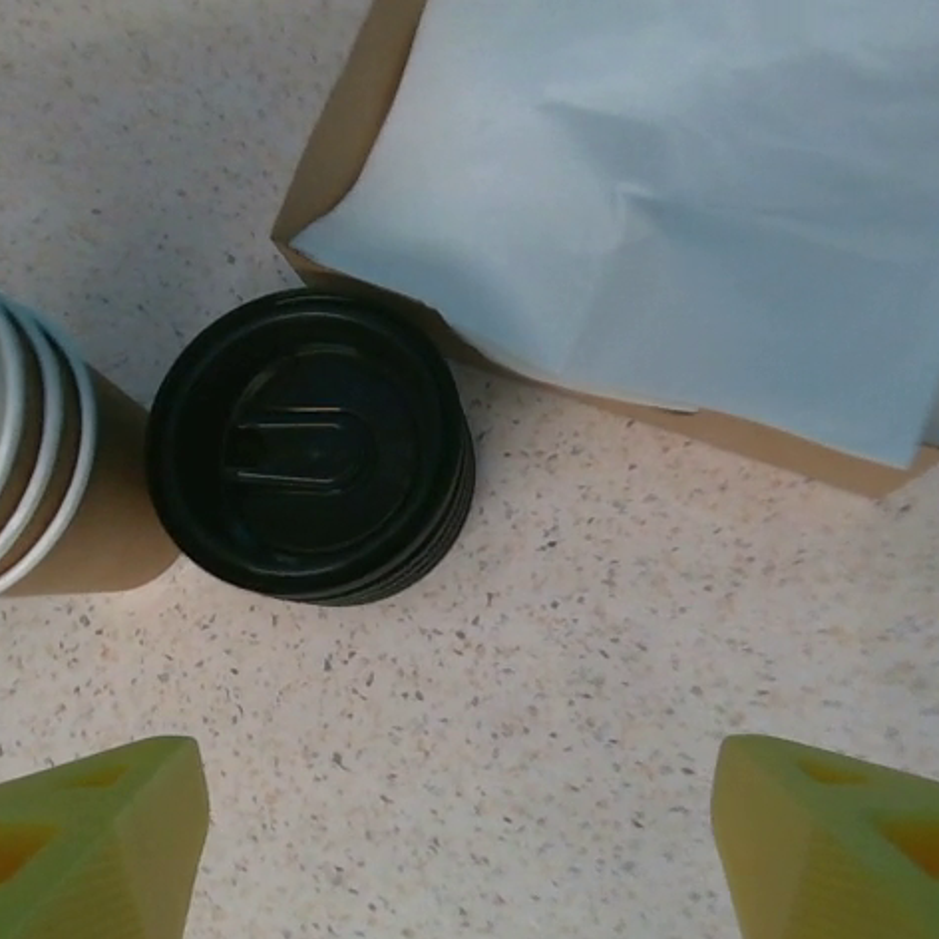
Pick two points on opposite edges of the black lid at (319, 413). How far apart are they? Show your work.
Real span ≈ 8.8 cm
Opposite edges: (283, 597), (343, 299)
Span in the image = √((343 - 283)² + (597 - 299)²) = 304 px
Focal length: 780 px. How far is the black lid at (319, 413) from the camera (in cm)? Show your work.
Distance from the camera = focal length × real span / span in the image = 780 × 8.8 / 304 = 22.6 cm
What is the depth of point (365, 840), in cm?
25.5
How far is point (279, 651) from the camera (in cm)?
27.5
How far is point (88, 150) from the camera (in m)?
0.343
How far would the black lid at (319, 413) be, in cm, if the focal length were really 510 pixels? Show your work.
Distance from the camera = focal length × real span / span in the image = 510 × 8.8 / 304 = 14.8 cm
